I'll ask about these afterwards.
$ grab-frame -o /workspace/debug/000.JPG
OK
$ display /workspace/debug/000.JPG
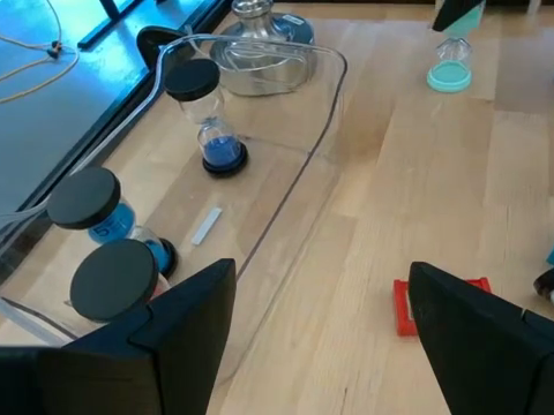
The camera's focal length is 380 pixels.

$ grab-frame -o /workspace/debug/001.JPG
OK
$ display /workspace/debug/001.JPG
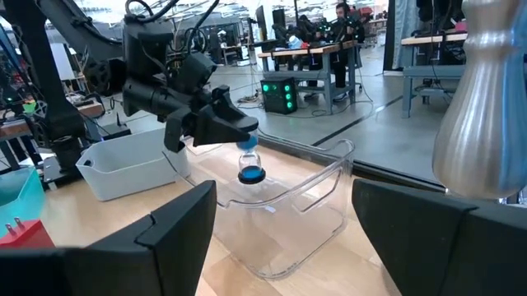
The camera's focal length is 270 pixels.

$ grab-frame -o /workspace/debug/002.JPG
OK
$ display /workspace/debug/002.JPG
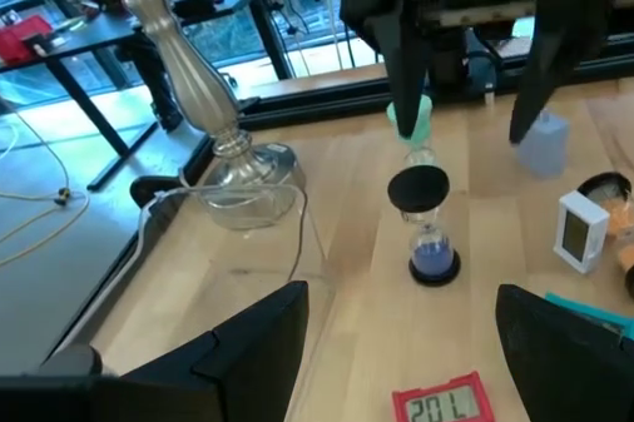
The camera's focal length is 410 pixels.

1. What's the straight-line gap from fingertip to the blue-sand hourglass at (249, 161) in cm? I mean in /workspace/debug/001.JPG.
approximately 31.8 centimeters
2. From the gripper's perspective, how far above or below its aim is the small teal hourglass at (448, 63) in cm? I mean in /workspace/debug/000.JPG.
up 6.8 centimeters
